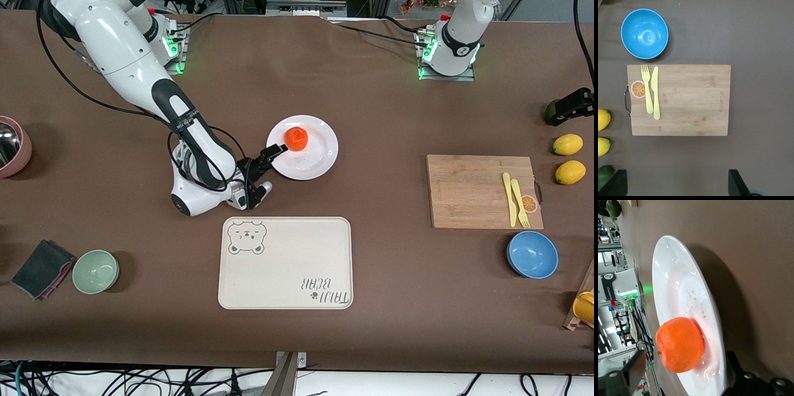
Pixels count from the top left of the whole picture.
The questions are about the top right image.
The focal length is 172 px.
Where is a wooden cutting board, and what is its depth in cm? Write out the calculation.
Pixel: (687, 102)
Edges: (630, 99), (728, 99)
Apparent size = 728 − 630 = 98 px
Physical size ≈ 32.0 cm
Depth = focal length × physical size / apparent size = 172 × 32.0 / 98 = 56.2 cm
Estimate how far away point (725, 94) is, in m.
0.557
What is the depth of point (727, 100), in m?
0.562
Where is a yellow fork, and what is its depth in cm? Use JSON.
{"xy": [647, 91], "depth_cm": 54.8}
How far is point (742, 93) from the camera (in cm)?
56.9
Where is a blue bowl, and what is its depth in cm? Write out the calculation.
Pixel: (644, 33)
Edges: (627, 51), (661, 17)
Apparent size = √((661 − 627)² + (51 − 17)²) = 48 px
Physical size ≈ 13.5 cm
Depth = focal length × physical size / apparent size = 172 × 13.5 / 48 = 48.4 cm
